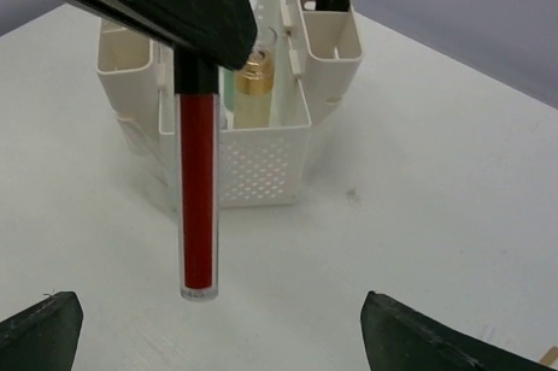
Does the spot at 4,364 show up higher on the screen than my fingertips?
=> No
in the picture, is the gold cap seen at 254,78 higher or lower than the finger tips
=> Higher
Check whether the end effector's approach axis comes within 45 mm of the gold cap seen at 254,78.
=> No
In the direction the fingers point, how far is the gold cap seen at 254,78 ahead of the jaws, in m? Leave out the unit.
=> 0.297
